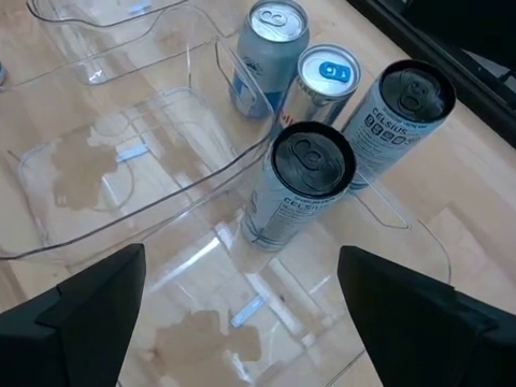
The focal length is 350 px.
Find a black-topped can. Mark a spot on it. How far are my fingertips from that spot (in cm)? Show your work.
Where the fingertips would meet: at (244, 255), depth ≈ 10.9 cm
Black-topped can: at (309, 161), depth ≈ 22.2 cm
Ahead = object depth − fingertip depth = 22.2 − 10.9 = 11.3 cm
Right of the fingertips ≈ 5.2 cm
Down from the fingertips ≈ -4.0 cm
Distance = √(ahead² + right² + down²) = √(11.3² + 5.2² + (-4.0)²) = 13.1 cm
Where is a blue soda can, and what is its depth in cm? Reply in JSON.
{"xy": [275, 32], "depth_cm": 30.4}
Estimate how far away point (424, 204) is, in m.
0.380
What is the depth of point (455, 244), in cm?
36.6
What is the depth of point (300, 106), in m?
0.294
